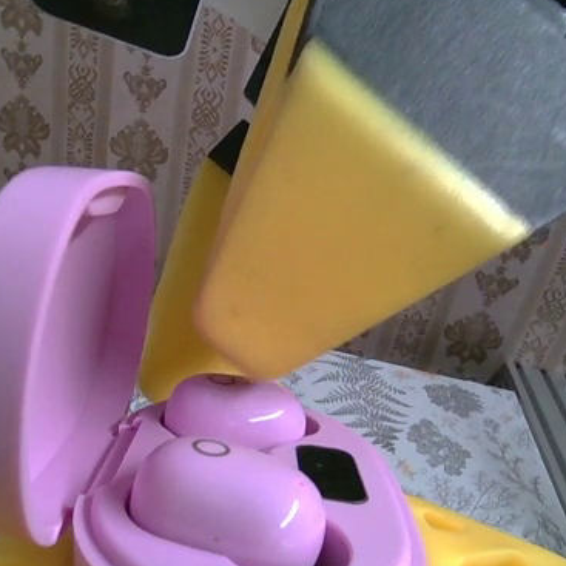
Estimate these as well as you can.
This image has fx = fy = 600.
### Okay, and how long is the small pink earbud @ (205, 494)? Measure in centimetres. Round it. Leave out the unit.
2

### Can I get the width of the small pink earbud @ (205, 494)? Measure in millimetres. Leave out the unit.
13

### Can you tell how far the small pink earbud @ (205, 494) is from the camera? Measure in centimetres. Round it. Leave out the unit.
7

